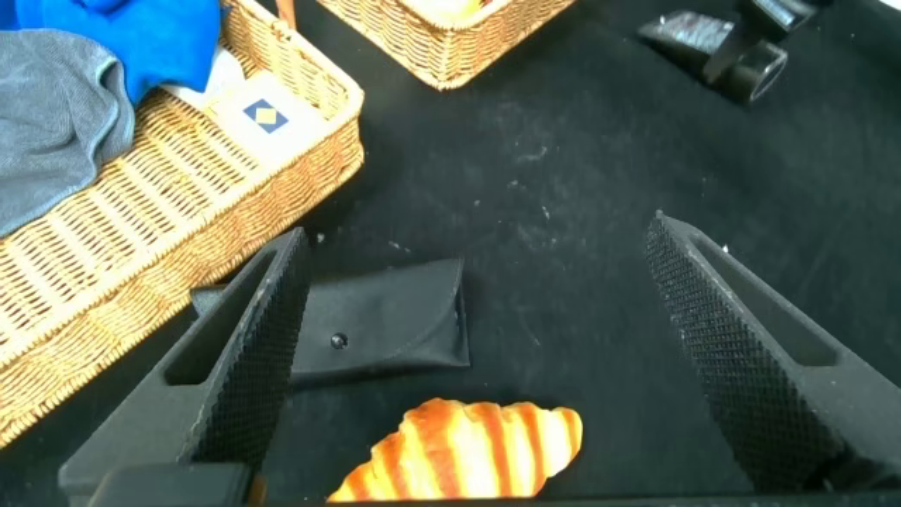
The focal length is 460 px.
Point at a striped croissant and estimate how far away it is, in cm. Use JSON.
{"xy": [468, 451], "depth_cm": 23.9}
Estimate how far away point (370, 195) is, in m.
0.360
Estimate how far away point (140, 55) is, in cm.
31.4
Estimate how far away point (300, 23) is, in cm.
44.1
